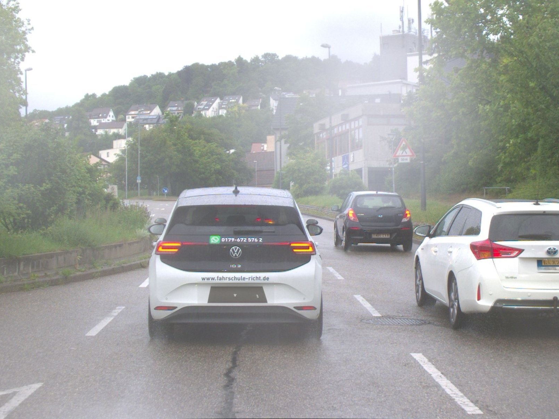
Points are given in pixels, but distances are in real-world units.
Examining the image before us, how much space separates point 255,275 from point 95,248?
9.85 meters

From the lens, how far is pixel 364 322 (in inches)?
551

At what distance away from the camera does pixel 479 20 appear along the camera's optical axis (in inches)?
1404

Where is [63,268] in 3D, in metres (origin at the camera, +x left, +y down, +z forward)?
(3.43, 0.93, 18.98)

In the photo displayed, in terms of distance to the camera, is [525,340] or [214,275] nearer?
[214,275]

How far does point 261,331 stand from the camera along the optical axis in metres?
11.2

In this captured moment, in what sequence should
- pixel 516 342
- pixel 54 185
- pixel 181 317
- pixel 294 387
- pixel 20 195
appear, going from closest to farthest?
pixel 294 387
pixel 181 317
pixel 516 342
pixel 20 195
pixel 54 185

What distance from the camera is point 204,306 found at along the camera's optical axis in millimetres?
11189

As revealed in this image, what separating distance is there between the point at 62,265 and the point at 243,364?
879 centimetres

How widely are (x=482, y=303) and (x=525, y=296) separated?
0.49 metres

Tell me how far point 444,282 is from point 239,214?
4.05 meters

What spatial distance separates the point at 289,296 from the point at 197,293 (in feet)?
2.82

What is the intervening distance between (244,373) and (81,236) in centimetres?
1012

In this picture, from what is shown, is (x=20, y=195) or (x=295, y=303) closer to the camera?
(x=295, y=303)

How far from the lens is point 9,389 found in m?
9.13

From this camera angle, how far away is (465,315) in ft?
42.6

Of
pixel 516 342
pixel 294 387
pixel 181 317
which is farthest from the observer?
pixel 516 342

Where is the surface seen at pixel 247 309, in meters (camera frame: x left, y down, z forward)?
(0.30, 0.93, 11.19)

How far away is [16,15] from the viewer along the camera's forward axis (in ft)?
219

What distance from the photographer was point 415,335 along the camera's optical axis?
12781mm

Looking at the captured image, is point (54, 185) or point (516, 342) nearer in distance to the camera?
point (516, 342)

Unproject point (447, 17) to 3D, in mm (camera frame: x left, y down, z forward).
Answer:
(-5198, -5909, 37025)

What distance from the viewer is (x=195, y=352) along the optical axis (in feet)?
36.7
